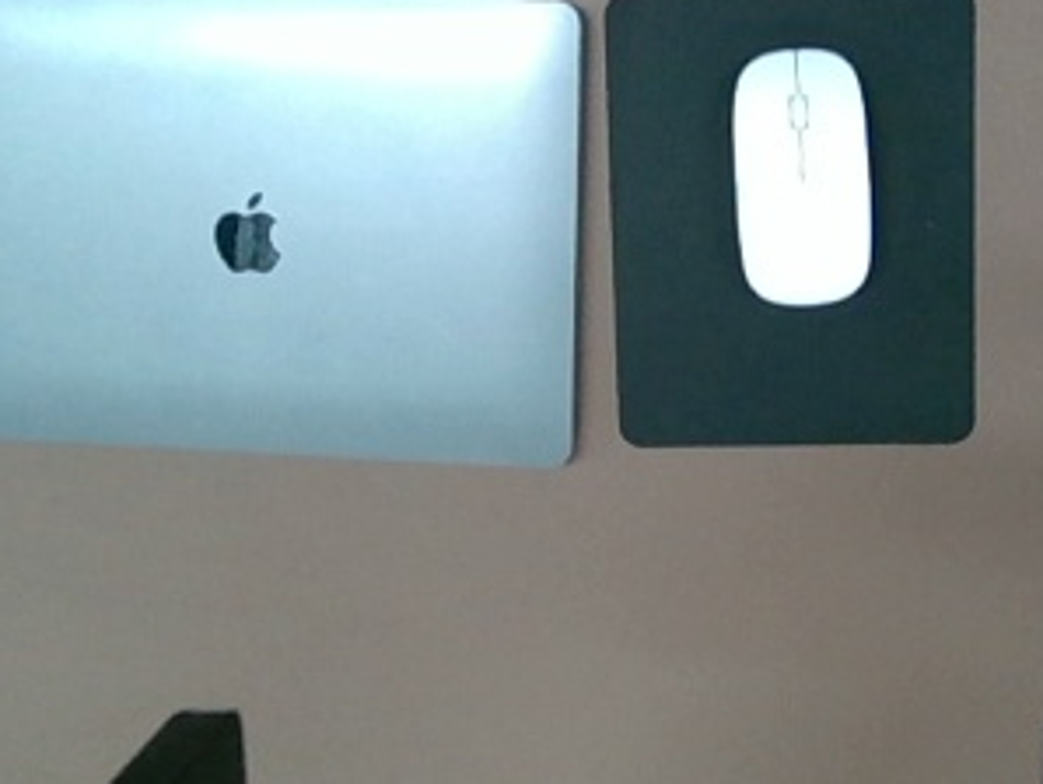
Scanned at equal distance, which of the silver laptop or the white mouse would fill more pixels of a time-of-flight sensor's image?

the silver laptop

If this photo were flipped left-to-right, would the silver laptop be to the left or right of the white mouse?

right

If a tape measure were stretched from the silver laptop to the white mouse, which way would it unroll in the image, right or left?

right

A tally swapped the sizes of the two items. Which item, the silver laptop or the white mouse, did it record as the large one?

the white mouse

